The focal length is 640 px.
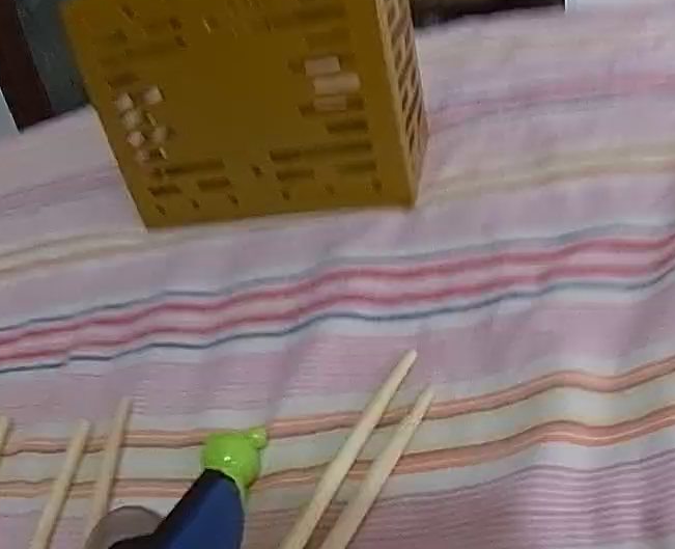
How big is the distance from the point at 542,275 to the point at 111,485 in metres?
0.173

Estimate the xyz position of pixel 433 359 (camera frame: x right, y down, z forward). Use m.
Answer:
(0.032, 0.029, 0.212)

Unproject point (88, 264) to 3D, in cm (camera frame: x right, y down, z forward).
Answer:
(-13.3, -0.6, 32.1)

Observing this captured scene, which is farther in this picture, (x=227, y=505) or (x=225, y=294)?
(x=225, y=294)

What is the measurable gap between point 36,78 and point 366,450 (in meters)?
1.829

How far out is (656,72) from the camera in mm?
332

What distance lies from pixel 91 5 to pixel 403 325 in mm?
201

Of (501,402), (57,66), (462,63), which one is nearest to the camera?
(501,402)

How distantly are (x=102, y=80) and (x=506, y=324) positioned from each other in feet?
0.718

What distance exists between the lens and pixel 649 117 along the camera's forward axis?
0.974 feet

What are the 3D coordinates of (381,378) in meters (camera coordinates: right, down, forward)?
(0.014, 0.035, 0.212)

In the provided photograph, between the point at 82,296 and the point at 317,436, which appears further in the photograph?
the point at 82,296

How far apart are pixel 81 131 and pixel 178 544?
0.452 m

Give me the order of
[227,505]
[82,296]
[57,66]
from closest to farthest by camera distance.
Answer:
[227,505] < [82,296] < [57,66]

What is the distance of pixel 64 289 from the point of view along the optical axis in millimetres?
309

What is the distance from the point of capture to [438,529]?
163 millimetres

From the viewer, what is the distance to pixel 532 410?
0.604 ft

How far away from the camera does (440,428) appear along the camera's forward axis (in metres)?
0.189

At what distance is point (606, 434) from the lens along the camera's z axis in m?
0.171

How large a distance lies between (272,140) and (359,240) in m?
0.064

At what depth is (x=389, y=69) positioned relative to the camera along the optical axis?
25.8 cm

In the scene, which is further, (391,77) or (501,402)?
(391,77)

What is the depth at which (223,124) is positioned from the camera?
288 mm
